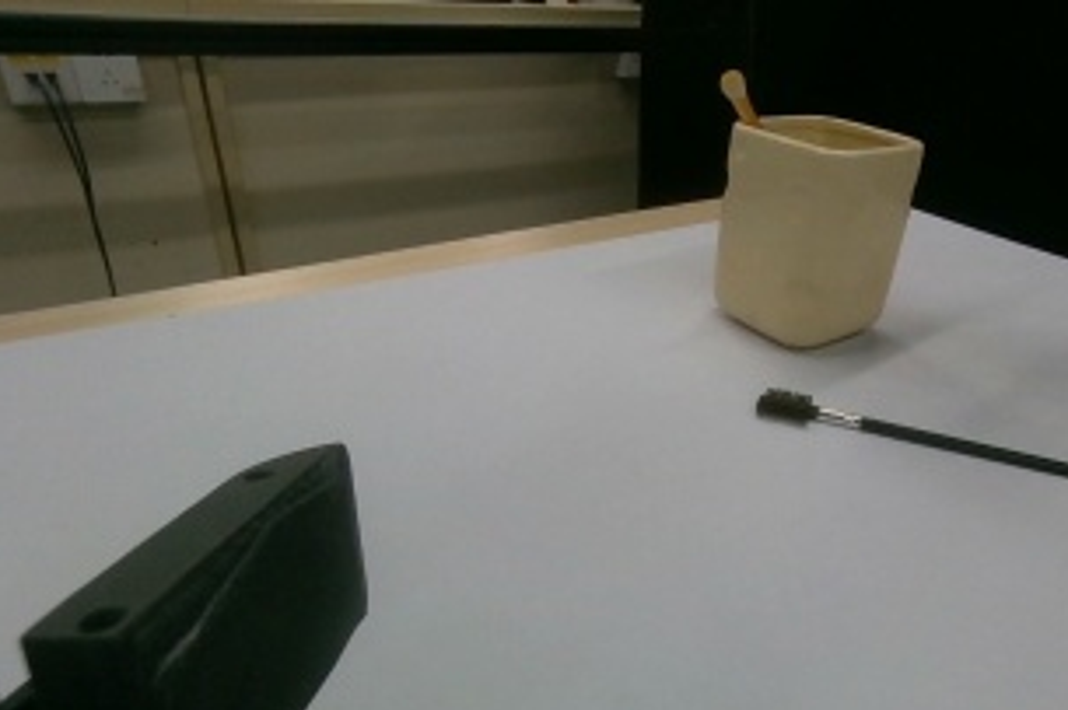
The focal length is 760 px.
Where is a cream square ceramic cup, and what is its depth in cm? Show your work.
Location: (814, 208)
Opposite edges: (721, 210), (898, 252)
Span in pixels = sqrt((898 - 721)**2 + (252 - 210)**2) = 182 px
True span ~ 9.9 cm
Depth = focal length * true span / span in pixels = 760 * 9.9 / 182 = 41.3 cm
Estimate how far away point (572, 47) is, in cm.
125.3
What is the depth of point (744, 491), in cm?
30.9
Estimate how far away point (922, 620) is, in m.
0.25
